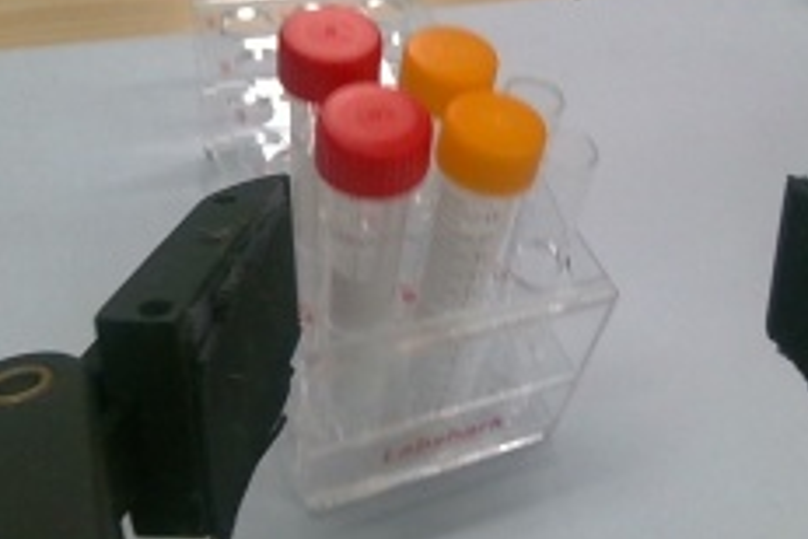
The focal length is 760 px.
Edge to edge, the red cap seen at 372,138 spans 0.020 metres.
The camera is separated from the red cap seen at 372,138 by 0.138 metres.
